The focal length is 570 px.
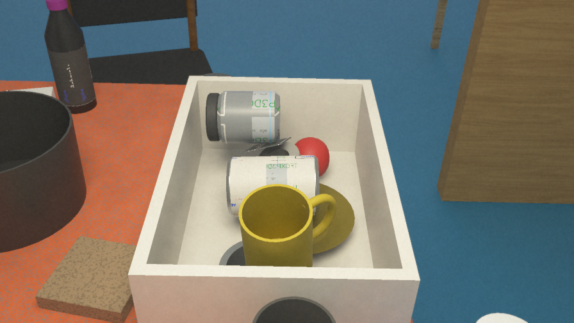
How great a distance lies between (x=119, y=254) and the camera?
2.166 ft

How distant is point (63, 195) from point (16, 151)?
0.173 meters

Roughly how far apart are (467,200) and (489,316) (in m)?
1.866

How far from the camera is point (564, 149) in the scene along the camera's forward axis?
1.893 meters

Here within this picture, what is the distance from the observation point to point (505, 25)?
1639 millimetres

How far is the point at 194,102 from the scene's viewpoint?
776 mm

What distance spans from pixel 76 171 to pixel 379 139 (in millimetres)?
387

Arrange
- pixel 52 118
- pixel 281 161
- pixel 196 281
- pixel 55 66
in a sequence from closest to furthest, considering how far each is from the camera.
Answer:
pixel 196 281, pixel 281 161, pixel 52 118, pixel 55 66

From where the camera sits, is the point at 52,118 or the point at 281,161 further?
the point at 52,118

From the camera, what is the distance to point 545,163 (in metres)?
1.926

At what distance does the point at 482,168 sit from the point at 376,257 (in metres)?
1.406

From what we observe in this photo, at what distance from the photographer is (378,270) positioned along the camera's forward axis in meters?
0.514

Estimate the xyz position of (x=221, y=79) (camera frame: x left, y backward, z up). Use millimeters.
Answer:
(92, -804, 117)

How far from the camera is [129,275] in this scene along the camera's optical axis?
0.503m

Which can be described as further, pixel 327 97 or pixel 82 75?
pixel 82 75

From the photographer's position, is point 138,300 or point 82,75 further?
point 82,75

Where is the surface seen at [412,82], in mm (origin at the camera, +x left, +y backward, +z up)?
(-613, -2758, 382)

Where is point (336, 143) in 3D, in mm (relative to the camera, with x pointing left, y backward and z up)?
(-75, -861, 28)

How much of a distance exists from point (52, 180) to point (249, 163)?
0.778ft

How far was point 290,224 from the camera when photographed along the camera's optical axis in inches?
23.58

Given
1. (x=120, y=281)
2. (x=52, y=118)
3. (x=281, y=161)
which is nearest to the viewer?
(x=120, y=281)

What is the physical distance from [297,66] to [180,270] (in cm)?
244.1

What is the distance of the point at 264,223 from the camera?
1.954ft
